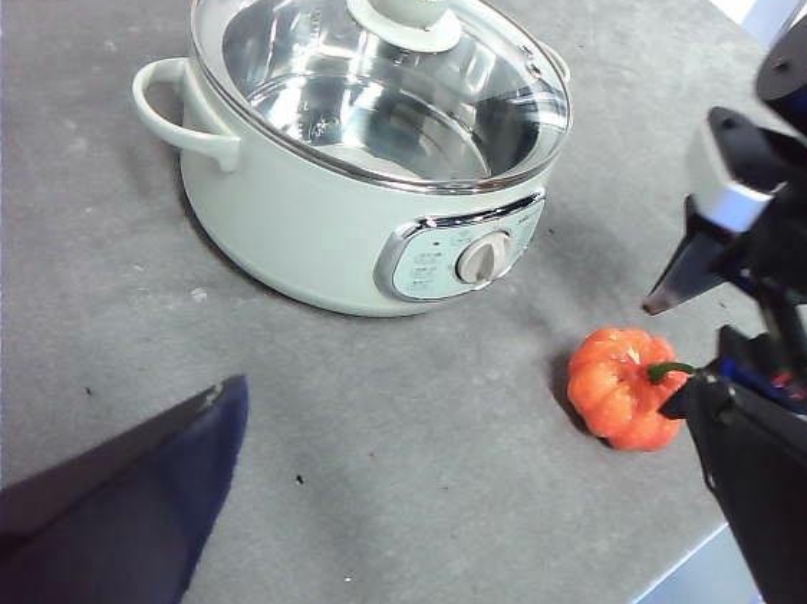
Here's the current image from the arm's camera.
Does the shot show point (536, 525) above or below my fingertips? below
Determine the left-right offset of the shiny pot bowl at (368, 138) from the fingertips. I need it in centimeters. 8 to the left
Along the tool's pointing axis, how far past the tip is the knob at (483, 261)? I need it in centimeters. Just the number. 26
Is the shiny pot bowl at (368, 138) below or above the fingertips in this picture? above
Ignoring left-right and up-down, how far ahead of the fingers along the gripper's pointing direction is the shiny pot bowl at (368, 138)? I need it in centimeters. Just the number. 42
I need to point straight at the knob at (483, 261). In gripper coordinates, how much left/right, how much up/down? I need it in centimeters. 1 to the right and 7 down
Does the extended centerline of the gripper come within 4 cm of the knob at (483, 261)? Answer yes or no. no
